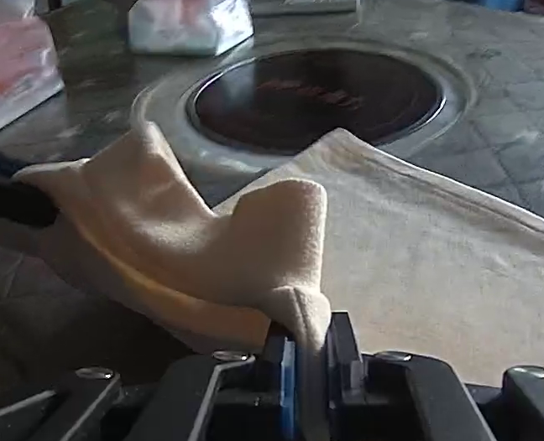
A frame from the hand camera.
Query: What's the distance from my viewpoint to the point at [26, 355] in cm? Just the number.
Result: 33.2
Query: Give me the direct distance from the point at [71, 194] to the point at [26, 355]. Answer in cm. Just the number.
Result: 14.0
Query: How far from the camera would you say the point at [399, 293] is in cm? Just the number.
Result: 33.1
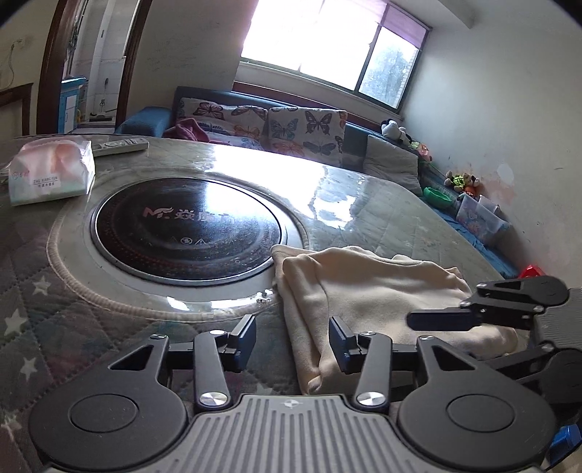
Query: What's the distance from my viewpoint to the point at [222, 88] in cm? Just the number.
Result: 166.8
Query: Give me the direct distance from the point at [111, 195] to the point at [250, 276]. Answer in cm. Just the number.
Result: 22.4
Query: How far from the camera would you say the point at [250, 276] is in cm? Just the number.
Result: 25.7
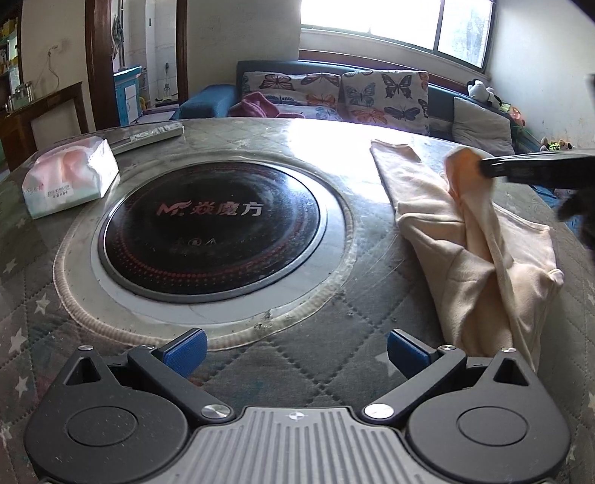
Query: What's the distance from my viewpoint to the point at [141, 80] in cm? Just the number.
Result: 296.3
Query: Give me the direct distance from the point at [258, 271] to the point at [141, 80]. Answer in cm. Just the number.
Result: 413.8
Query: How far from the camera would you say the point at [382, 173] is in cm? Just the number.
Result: 35.9
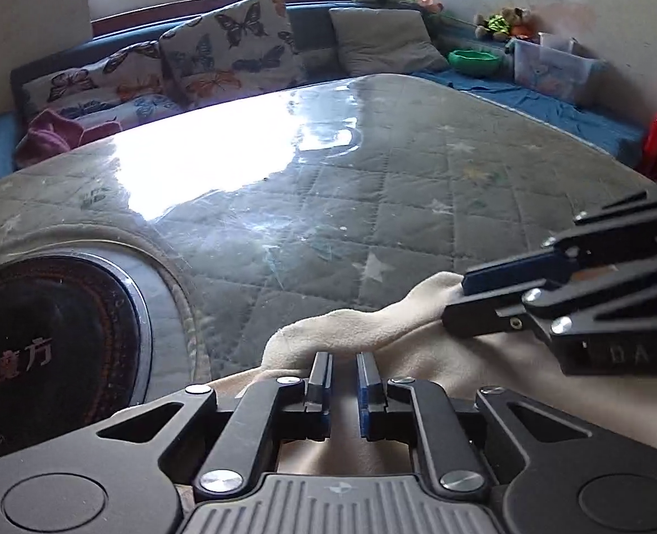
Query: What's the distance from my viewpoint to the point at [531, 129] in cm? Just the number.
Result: 45.0
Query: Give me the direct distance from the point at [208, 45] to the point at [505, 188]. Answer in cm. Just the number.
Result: 164.9
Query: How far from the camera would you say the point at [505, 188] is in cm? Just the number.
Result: 32.8
